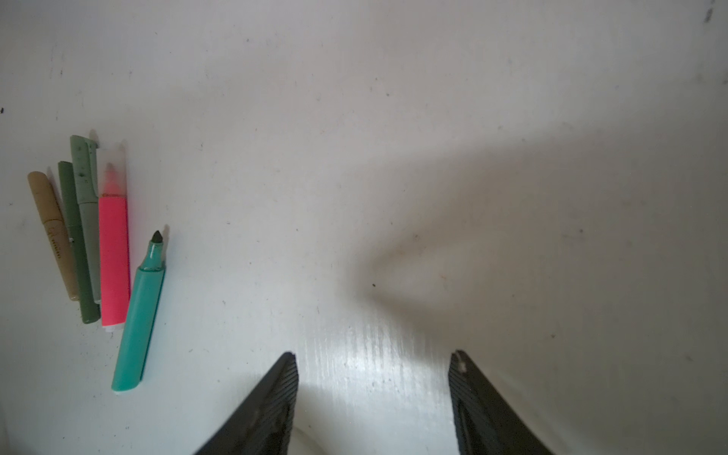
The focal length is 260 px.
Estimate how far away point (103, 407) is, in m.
0.220
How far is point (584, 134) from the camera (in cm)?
9.1
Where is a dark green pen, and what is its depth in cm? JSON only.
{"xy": [78, 244], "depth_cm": 22.3}
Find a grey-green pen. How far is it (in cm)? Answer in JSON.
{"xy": [88, 197], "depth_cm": 21.6}
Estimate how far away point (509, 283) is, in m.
0.100
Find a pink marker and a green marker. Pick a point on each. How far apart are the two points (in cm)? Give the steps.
Pink marker: at (115, 252), depth ~ 19.6 cm
Green marker: at (138, 322), depth ~ 18.2 cm
Offset across the image ~ 5.5 cm
Depth offset = 19.6 - 18.2 = 1.4 cm
Straight-line distance = sqrt(offset across the image**2 + depth offset**2) = sqrt(5.5**2 + 1.4**2) = 5.7 cm
